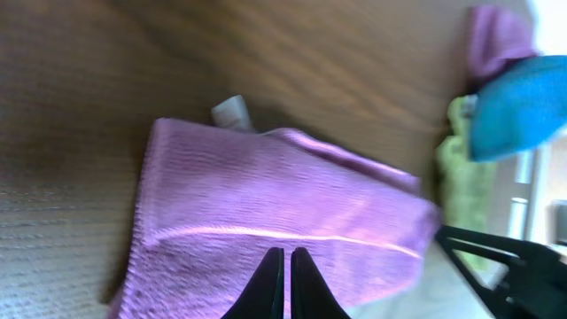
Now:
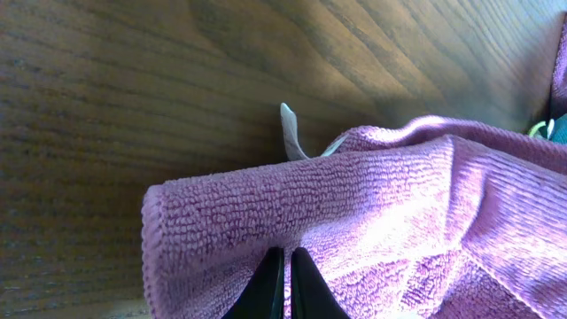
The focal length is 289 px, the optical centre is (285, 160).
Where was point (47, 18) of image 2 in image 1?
[59, 38]
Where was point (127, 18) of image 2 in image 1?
[103, 35]
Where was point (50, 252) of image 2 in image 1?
[67, 174]
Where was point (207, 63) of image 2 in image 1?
[156, 59]
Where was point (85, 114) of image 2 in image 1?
[83, 91]
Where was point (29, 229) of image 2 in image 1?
[55, 159]
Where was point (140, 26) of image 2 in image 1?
[111, 39]
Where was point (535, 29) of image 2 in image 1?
[439, 22]
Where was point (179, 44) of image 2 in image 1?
[136, 49]
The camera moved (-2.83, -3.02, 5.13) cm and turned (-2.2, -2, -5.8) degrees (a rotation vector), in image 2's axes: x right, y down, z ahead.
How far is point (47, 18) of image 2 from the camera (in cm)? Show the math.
Same point in image 1: (59, 38)
Lens distortion: small
Corrected for the turn = (59, 38) rotated by (2.2, 2, 5.8) degrees = (85, 6)
Parallax in x = 85 − 47 = 38 px
Pixels from centre = 85 − 285 = -200 px
Depth = (focal length × move right − pixels from centre × move ahead) ÷ parallax = (289 × (-2.83) − (-200) × 5.13) ÷ 38 = (-817.87 − (-1026)) ÷ 38 = 208.13 ÷ 38 = 5.5 cm
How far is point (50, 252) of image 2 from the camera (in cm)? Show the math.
Same point in image 1: (67, 174)
Lens distortion: small
Corrected for the turn = (67, 174) rotated by (2.2, 2, 5.8) degrees = (83, 142)
Parallax in y = 142 − 252 = -110 px
Pixels from centre = 142 − 160 = -18 px
Depth = (focal length × move down − pixels from centre × move ahead) ÷ parallax = (289 × (-3.02) − (-18) × 5.13) ÷ (-110) = (-872.78 − (-92.34)) ÷ (-110) = -780.44 ÷ (-110) = 7.1 cm
